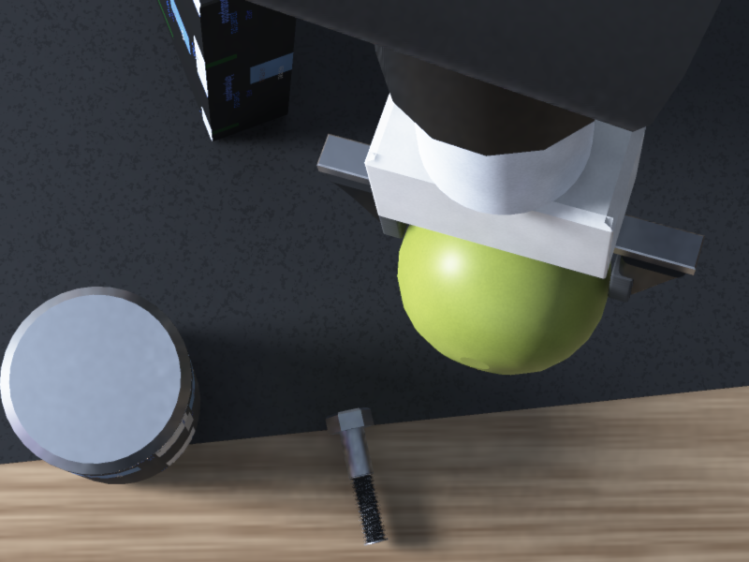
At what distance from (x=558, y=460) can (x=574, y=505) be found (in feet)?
0.07

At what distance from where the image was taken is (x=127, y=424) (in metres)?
0.55

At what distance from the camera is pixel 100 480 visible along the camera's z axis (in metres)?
0.60

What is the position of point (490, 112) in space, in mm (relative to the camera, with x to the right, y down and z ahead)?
(25, -37, 310)

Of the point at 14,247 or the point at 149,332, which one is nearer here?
the point at 149,332

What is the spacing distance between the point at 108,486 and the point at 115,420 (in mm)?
114

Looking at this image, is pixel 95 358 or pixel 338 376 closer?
pixel 95 358

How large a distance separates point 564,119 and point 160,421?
27.8 cm

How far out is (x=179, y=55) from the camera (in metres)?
0.69

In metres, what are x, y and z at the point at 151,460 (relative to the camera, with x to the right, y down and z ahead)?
(-0.089, 0.072, 0.569)

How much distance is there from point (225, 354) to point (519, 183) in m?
0.33

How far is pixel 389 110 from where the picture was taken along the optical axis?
1.319 ft

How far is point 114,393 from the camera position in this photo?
0.55m

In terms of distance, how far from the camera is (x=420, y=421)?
2.205 feet

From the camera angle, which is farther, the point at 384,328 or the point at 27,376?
the point at 384,328

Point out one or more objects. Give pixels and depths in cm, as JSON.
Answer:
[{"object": "bolt", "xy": [359, 466], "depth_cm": 65.0}]

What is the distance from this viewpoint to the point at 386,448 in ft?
2.19

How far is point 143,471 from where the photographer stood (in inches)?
23.62
